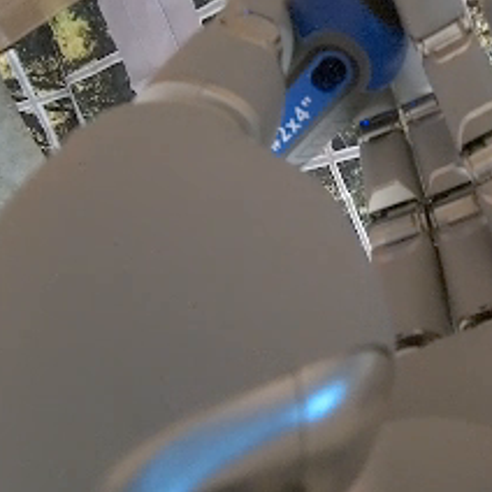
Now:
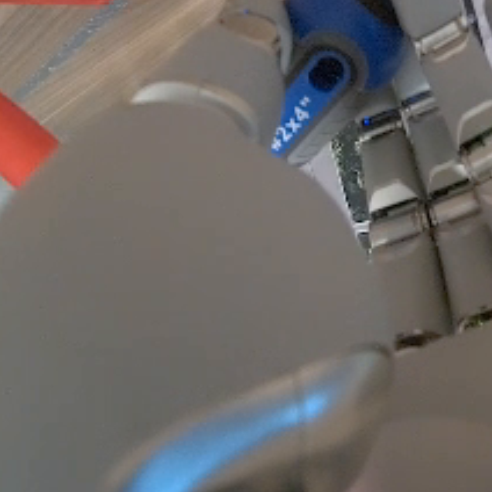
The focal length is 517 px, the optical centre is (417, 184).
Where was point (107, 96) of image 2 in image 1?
out of view
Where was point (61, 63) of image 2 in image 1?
out of view
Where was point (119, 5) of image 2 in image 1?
out of view
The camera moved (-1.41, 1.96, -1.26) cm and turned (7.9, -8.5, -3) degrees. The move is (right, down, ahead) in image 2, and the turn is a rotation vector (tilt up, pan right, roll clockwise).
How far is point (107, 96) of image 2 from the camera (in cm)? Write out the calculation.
Same point in image 1: out of view, so can't triangulate
Depth ≈ 73.7 cm
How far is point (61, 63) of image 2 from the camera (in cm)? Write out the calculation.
Same point in image 1: out of view, so can't triangulate
Depth ≈ 53.5 cm
